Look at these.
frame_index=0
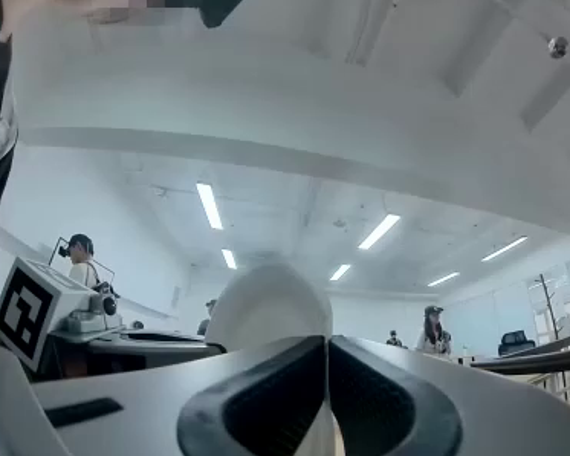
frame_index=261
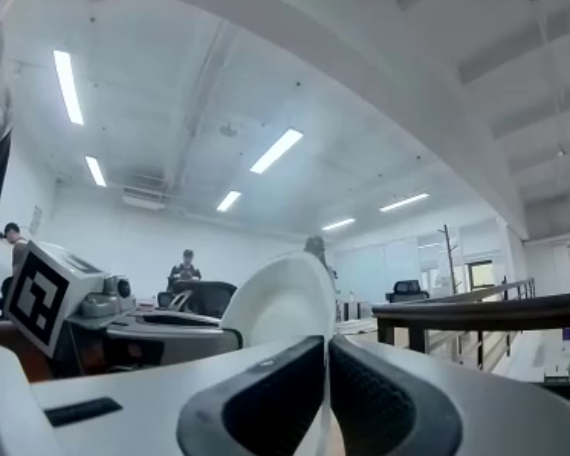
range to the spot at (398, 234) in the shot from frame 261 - 573 cm.
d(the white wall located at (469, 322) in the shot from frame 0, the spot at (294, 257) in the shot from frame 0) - 535 cm.
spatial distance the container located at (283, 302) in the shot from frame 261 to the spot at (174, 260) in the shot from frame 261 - 620 cm.
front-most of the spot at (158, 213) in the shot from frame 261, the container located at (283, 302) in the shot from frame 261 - The container located at (283, 302) in the shot from frame 261.
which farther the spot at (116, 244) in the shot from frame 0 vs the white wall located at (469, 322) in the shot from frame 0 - The white wall located at (469, 322) in the shot from frame 0.
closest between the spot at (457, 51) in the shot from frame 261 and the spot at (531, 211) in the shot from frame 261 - The spot at (457, 51) in the shot from frame 261.
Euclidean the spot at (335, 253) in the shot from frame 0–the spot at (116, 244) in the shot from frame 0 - 477 cm.
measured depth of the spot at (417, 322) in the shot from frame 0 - 629 cm.
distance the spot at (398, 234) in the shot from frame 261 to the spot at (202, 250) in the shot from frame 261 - 525 cm.
